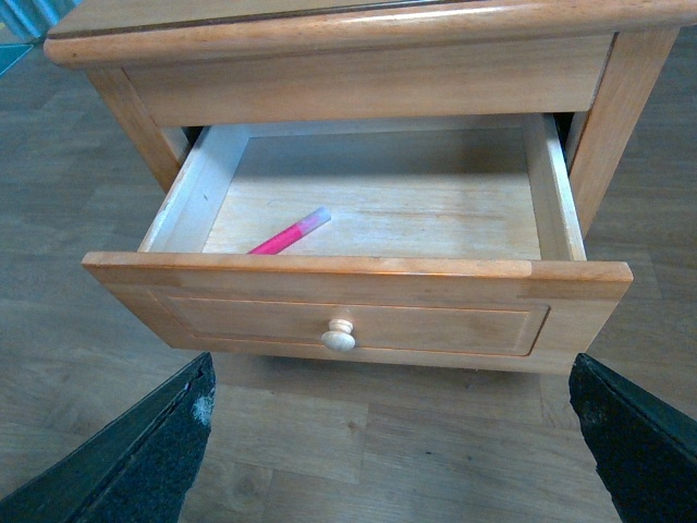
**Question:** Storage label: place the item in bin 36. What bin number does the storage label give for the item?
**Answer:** 36

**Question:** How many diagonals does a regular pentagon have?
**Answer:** Five

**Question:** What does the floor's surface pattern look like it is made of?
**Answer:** Wood planks

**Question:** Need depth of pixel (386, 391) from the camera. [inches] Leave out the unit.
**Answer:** 25.4

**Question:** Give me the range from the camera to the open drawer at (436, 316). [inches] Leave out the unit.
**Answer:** 12.1

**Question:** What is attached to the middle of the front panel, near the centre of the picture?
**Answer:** It is a small, round, pale knob.

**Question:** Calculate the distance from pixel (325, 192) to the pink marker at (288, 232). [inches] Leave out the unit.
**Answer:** 2.8

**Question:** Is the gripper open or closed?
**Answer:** Open

